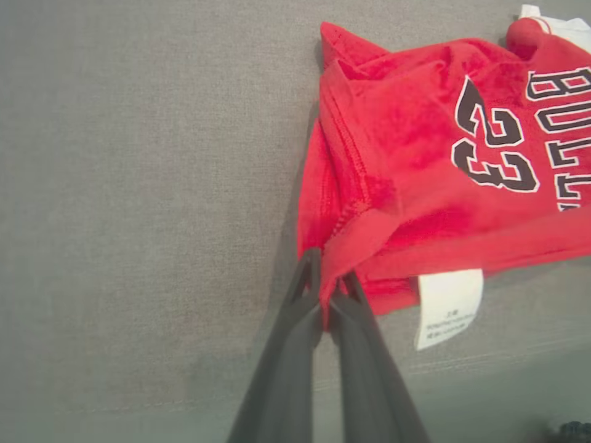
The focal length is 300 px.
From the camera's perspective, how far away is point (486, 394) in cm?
21.1

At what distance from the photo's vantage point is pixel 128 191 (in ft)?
0.69

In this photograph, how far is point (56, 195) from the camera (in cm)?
20.7

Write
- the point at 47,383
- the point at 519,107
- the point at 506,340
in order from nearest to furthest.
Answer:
1. the point at 47,383
2. the point at 506,340
3. the point at 519,107

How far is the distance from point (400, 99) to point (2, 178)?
0.27m

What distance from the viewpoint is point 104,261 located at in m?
0.20

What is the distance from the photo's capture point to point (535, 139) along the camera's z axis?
0.787ft

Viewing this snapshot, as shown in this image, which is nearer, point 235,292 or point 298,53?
point 235,292

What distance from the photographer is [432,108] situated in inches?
8.16

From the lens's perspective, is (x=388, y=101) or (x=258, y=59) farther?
(x=258, y=59)

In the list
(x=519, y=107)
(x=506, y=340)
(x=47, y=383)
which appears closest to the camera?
(x=47, y=383)

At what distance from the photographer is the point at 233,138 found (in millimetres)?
225

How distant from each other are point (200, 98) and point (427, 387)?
0.27 meters

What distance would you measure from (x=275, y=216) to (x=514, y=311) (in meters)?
0.20

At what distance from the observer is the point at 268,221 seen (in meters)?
0.21

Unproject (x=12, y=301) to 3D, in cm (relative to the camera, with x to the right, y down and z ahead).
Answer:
(-17.0, 4.8, 19.1)

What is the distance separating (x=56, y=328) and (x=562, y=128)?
1.319ft

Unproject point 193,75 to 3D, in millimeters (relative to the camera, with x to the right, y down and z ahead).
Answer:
(-76, -110, 240)

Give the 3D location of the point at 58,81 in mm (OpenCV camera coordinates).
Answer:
(-170, -101, 233)

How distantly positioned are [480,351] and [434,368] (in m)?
0.04

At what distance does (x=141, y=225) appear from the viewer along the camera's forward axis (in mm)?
205

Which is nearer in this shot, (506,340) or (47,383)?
(47,383)

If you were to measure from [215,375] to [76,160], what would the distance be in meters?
0.17
